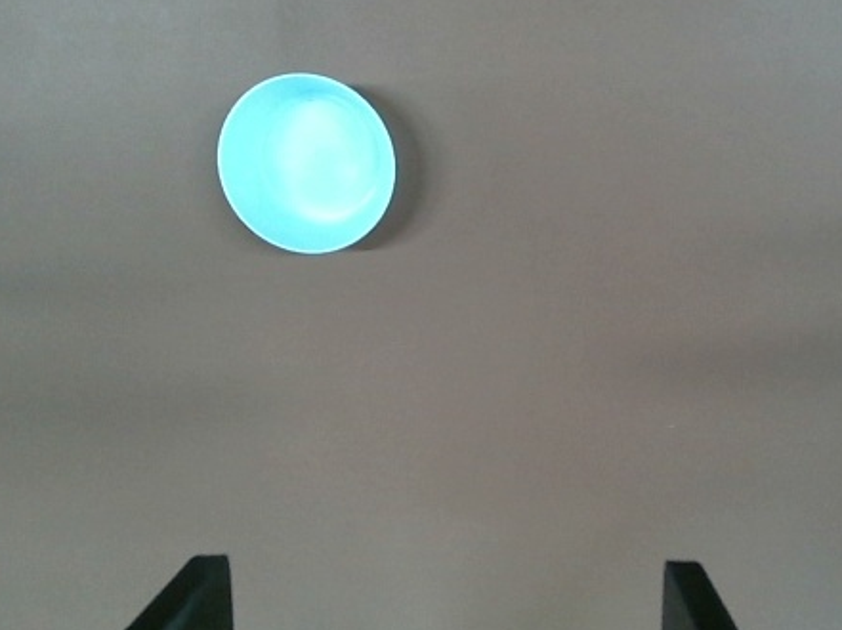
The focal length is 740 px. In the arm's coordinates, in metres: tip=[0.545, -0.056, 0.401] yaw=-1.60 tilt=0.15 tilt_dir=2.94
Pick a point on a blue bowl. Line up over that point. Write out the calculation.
Blue bowl: pixel (304, 147)
Spot straight below the gripper: (496, 245)
Error right in the picture ~ -0.138 m
Error up in the picture ~ 0.074 m
Picture right, in the arm's axes = (cos(yaw), sin(yaw)) = (cos(-1.60), sin(-1.60)) = (-0.029, -1.000)
Picture up, in the arm's axes = (-sin(yaw), cos(yaw)) = (1.000, -0.029)
Move = error right * picture right + error up * picture up = -0.138 * (-0.029, -1.000) + 0.074 * (1.000, -0.029) = (0.078, 0.136) m
New position = tip + move = (0.545, -0.056) + (0.078, 0.136) = (0.623, 0.080) m
Length of the move = sqrt(0.078**2 + 0.136**2) = 0.157 m
Already lined up (within 0.02 m)? 0.157 >= 0.02, so no
